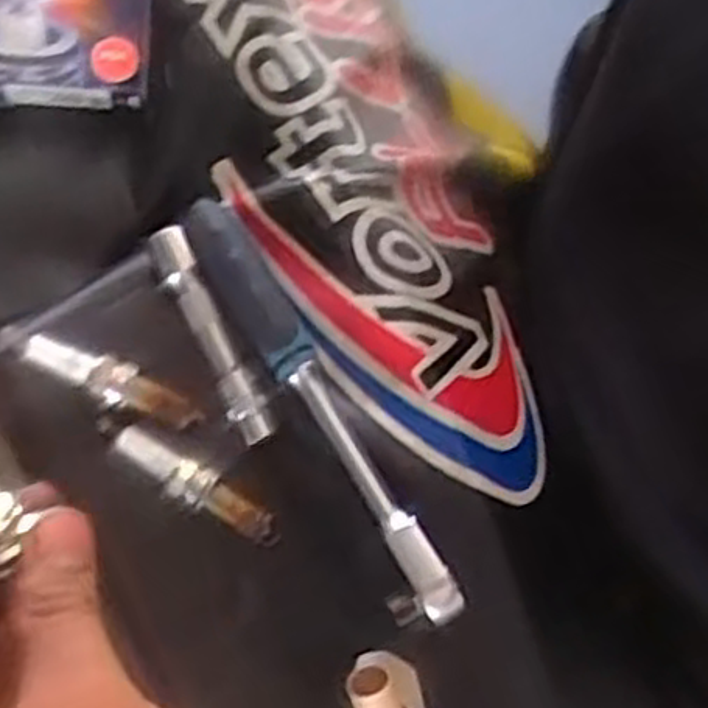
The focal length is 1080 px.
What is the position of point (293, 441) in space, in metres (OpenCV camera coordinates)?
(-0.024, 0.034, 0.418)

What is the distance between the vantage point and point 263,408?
0.417m

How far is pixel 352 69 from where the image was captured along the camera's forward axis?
0.465 metres

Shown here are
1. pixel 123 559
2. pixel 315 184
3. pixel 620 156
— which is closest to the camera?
pixel 620 156

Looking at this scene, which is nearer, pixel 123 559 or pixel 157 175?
pixel 123 559

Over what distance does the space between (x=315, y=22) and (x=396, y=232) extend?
103 mm

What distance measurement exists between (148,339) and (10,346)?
0.051 metres

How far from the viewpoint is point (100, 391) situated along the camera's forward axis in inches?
15.94

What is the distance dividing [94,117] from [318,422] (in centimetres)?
16.0

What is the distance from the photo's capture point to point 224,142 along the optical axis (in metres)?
0.457

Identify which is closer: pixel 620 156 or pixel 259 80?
pixel 620 156

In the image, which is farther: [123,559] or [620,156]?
[123,559]

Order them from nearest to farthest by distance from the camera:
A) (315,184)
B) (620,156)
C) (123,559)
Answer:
1. (620,156)
2. (123,559)
3. (315,184)

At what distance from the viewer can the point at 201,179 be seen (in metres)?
0.455

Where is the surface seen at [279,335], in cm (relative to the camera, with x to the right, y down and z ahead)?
(-3.0, -0.7, 42.2)

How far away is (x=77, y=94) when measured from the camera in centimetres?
45.2

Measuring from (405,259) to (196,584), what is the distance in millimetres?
152

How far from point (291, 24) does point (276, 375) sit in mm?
152

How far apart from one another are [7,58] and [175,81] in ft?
0.223

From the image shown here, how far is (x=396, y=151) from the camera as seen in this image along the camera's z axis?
45.9 cm

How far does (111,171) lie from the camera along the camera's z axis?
0.450 m

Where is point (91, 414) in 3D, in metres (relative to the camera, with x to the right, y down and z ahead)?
(-0.099, 0.023, 0.402)

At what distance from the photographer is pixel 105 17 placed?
0.452 metres
